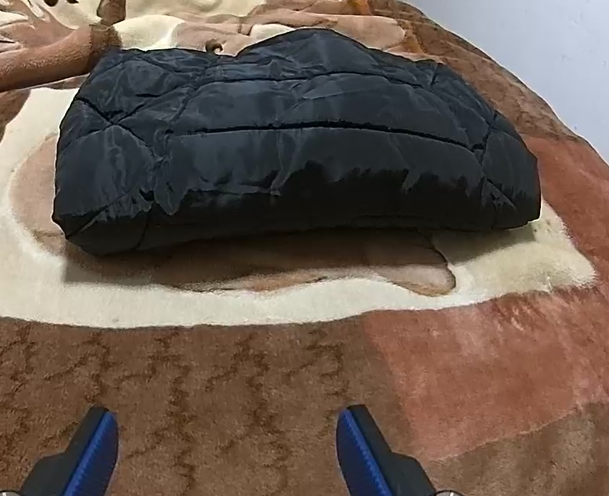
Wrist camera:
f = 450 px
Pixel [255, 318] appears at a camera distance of 34.7 cm.
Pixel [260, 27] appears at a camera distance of 81.9 cm.
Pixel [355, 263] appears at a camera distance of 41.4 cm.
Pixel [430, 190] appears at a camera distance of 39.7 cm.
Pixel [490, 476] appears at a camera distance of 26.7 cm.
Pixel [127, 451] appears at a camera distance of 24.2 cm.
